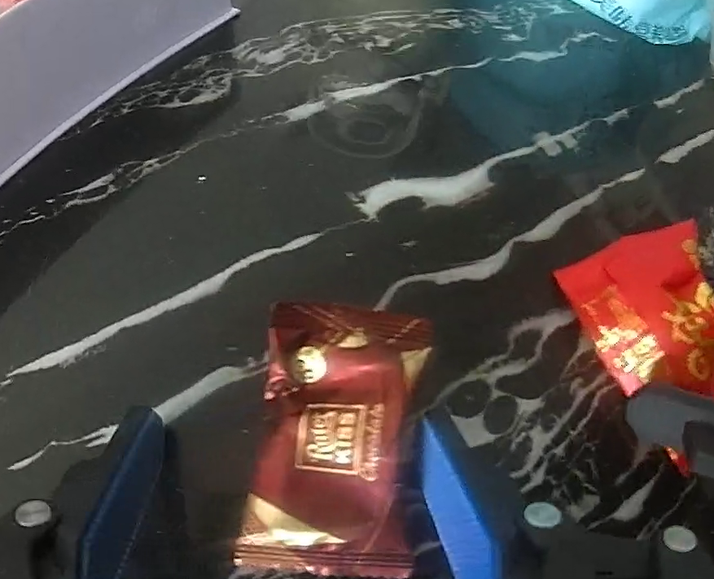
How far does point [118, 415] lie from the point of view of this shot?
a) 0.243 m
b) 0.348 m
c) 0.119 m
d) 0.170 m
c) 0.119 m
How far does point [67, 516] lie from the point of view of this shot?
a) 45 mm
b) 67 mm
b) 67 mm
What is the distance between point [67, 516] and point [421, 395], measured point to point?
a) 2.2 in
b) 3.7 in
b) 3.7 in
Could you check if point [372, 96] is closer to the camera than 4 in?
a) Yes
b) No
b) No
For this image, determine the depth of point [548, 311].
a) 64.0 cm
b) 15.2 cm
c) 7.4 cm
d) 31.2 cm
b) 15.2 cm
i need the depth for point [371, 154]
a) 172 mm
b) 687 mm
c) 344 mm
a) 172 mm
